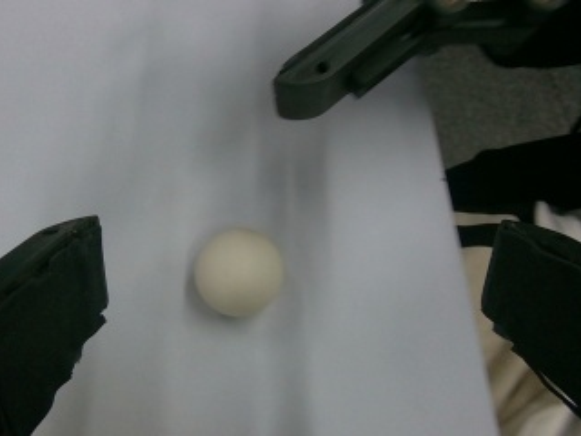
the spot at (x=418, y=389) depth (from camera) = 19.1 centimetres.
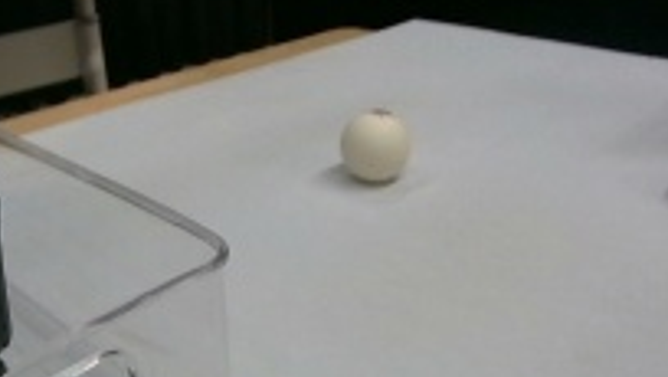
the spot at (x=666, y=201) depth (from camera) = 39.6 centimetres.
